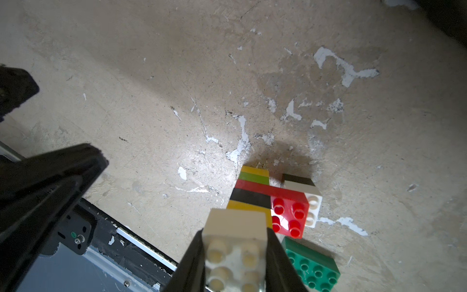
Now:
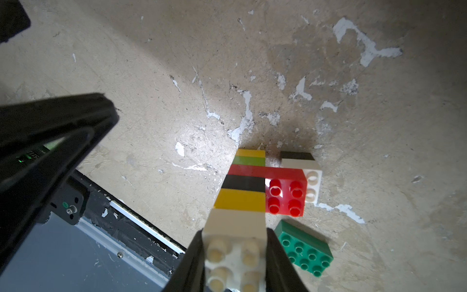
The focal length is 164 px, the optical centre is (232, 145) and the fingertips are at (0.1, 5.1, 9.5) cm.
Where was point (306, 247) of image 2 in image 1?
[311, 264]
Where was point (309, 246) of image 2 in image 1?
[314, 263]
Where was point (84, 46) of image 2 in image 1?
[94, 86]
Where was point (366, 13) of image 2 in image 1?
[342, 41]
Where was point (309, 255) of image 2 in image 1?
[315, 272]
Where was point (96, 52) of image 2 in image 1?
[104, 90]
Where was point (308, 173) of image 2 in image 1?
[309, 197]
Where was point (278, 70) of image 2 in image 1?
[268, 95]
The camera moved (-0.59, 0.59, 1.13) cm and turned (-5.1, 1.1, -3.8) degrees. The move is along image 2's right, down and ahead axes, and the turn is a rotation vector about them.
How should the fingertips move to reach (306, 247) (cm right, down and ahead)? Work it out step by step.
In image 1: (311, 264)
Lens distortion: small, but non-square pixels can throw off triangulation
Estimated depth ≈ 18.8 cm
Right of the camera ≈ 8.4 cm
Down from the camera ≈ 10.9 cm
From the fingertips = (right, down, depth) - fingertips = (8.4, 10.9, 18.8) - (0.1, 5.1, 9.5) = (8.3, 5.8, 9.3) cm
Would closing now pinch that exact spot? no
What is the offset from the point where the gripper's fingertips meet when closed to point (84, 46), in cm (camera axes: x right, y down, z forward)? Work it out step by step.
In image 1: (94, 86)
Lens distortion: small, but non-square pixels can throw off triangulation
Estimated depth ≈ 19.3 cm
Right of the camera ≈ -17.4 cm
Down from the camera ≈ -10.8 cm
From the fingertips = (right, down, depth) - fingertips = (-17.4, -10.8, 19.3) - (0.1, 5.1, 9.5) = (-17.5, -15.9, 9.8) cm
Would closing now pinch that exact spot? no
